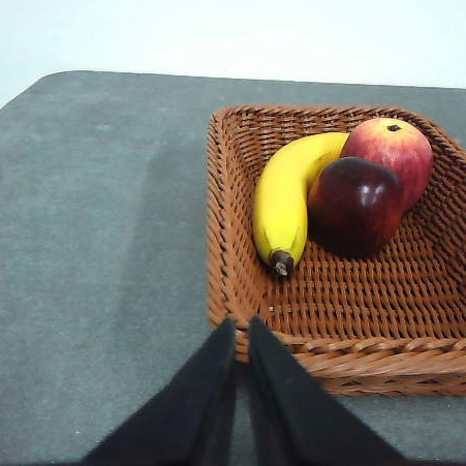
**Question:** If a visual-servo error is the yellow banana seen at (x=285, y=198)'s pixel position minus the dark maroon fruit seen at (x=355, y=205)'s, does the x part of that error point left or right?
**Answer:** left

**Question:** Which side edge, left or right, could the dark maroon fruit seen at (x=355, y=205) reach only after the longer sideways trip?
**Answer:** left

